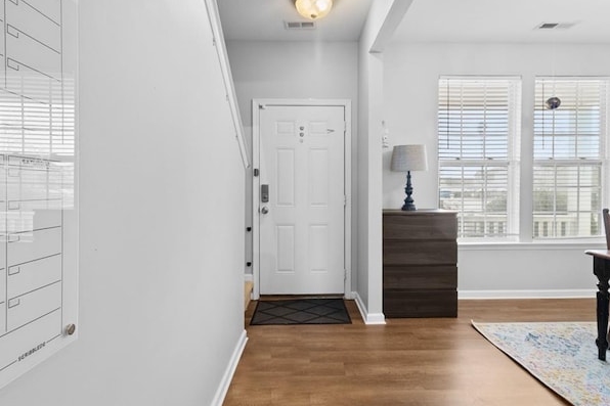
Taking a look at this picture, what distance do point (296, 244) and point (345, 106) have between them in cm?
159

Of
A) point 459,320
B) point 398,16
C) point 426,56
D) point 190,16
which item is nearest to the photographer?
point 190,16

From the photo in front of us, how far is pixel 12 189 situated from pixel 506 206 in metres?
4.16

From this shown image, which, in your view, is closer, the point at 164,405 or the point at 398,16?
the point at 164,405

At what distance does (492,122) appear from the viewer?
367 centimetres

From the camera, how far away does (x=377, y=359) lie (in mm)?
2277

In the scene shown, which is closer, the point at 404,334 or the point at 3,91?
the point at 3,91

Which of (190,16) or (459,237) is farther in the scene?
(459,237)

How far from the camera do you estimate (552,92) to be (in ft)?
12.0

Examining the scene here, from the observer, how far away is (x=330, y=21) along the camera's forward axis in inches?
126

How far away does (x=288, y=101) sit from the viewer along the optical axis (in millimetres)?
3653

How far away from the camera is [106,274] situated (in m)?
0.79

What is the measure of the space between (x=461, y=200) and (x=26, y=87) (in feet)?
12.6

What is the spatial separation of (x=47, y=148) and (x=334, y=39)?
11.4 ft

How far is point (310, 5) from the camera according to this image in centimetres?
272

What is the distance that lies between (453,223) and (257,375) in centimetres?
212

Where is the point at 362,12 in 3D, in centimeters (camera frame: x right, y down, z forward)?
(52, -170, 304)

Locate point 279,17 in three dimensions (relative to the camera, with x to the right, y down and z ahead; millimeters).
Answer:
(-229, -1708, 3154)

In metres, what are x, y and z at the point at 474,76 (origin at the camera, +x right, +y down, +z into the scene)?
(1.83, -1.37, 3.64)

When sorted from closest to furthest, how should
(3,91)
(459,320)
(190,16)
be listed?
(3,91)
(190,16)
(459,320)

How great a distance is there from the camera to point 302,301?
3.55 metres

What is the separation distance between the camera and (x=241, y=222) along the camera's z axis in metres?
2.38

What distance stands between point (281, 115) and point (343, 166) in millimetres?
861
